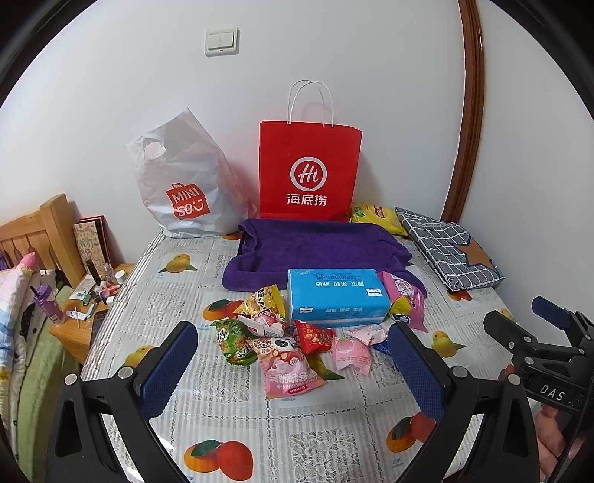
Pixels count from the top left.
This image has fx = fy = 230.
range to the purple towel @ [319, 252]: 51 cm
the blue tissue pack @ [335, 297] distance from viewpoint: 33 cm
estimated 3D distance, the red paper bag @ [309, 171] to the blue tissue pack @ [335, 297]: 31 cm
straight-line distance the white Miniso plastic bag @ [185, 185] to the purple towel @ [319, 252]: 33 cm
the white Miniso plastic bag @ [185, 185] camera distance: 44 cm
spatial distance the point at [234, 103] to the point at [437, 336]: 70 cm
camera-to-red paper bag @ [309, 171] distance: 49 cm
